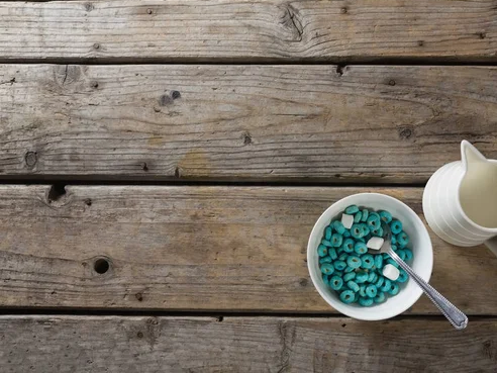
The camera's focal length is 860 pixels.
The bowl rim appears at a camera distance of 99.3 centimetres.
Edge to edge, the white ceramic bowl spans 14.6 centimetres.
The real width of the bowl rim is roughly 14.5 centimetres.
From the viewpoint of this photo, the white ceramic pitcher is 98.8 centimetres away.
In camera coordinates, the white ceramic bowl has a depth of 101.0 centimetres.
